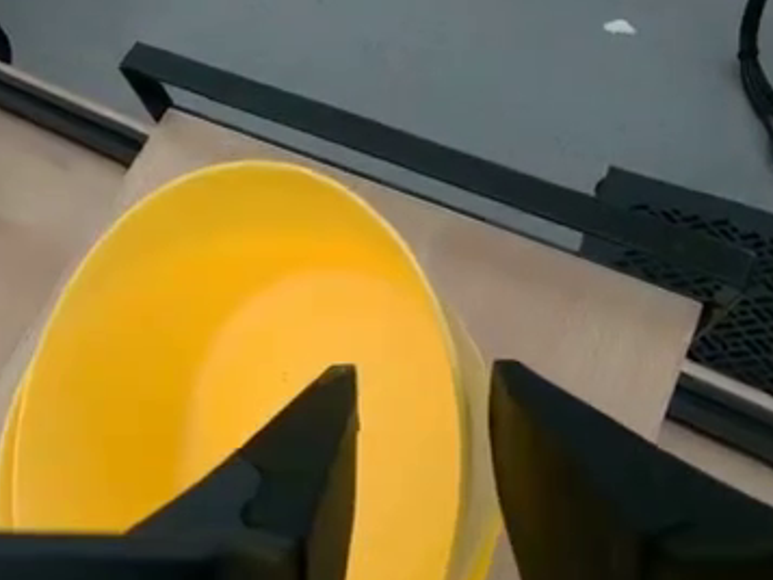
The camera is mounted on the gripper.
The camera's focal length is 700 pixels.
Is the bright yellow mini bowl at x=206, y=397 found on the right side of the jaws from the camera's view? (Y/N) N
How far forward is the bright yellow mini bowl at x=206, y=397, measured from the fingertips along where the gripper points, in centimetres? 5.4 centimeters
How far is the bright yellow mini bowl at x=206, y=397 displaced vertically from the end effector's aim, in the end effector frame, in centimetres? Down by 3.3 centimeters
